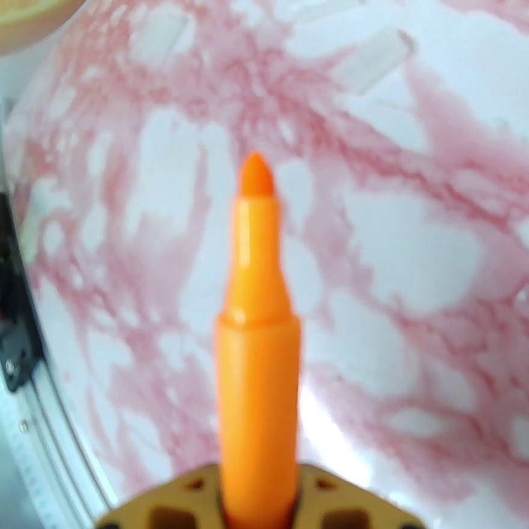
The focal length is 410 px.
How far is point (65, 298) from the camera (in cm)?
24.9
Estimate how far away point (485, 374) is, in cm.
12.2
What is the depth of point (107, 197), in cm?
23.4
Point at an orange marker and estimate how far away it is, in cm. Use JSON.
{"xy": [257, 325], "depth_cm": 6.2}
